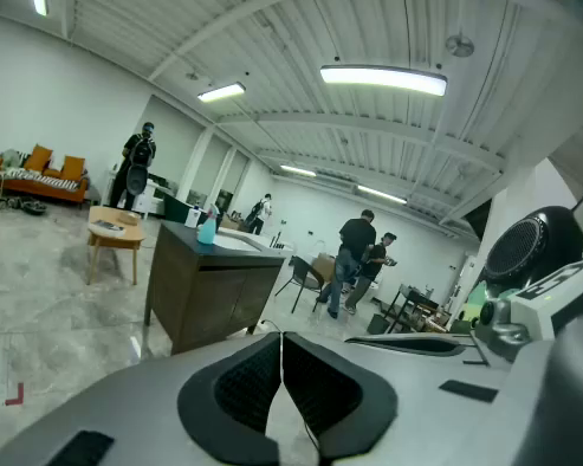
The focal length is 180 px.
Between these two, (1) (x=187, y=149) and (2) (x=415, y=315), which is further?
(1) (x=187, y=149)

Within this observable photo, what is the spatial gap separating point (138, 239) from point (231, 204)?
4.513 meters

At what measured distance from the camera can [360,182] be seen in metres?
4.589

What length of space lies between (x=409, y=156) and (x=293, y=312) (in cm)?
309.5

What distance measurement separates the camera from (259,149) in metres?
5.237

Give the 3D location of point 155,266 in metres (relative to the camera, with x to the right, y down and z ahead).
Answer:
(-0.796, 0.190, 0.870)

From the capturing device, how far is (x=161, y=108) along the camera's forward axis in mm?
2902

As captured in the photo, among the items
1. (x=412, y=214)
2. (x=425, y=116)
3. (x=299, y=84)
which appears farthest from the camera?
(x=412, y=214)

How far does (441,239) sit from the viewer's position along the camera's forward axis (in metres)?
4.033

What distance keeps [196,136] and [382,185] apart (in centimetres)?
477.4

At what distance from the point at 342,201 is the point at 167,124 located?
4.867 m

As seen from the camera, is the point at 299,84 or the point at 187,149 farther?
the point at 187,149

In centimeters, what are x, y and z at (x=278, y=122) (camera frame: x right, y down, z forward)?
(-21.7, -205.4, 303.9)

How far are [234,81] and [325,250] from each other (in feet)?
14.744

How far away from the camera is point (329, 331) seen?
1.970 meters

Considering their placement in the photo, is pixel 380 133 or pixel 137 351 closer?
pixel 137 351

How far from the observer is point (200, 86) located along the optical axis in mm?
2719

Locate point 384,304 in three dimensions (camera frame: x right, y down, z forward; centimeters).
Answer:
(246.9, 183.8, 420.6)

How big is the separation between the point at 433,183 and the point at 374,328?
293.1 cm

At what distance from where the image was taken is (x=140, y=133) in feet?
9.009

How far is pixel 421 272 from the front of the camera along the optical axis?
13.573ft

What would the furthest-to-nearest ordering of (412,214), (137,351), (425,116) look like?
(412,214) > (425,116) > (137,351)

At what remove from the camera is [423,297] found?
2.212 m
